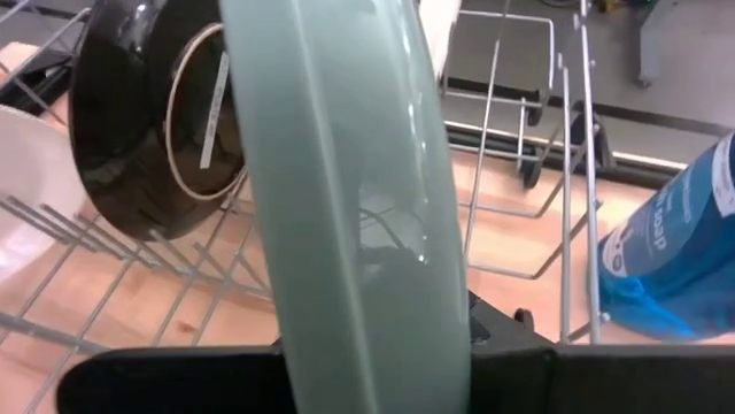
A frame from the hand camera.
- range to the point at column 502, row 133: 0.41 m
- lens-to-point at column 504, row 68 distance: 1.77 m
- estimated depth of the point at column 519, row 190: 0.39 m
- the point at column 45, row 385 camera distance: 0.32 m
